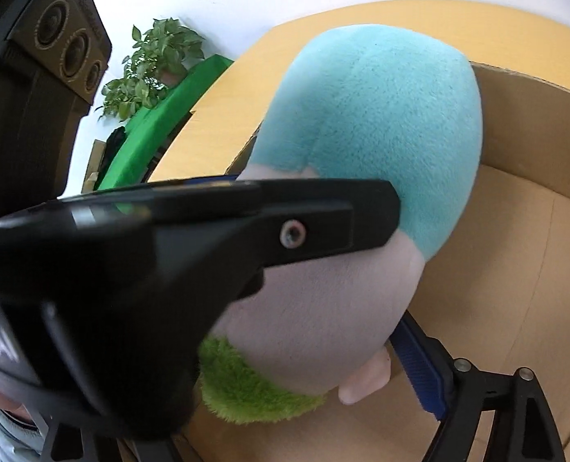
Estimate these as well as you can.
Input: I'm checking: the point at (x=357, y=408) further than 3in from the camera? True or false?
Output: True
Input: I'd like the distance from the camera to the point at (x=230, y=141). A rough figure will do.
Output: 31cm
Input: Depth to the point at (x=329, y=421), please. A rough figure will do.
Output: 11cm
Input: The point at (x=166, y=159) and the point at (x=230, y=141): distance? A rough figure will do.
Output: 20cm
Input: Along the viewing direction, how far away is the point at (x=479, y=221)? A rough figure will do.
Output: 11cm
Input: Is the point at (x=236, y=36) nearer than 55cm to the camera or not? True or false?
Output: False
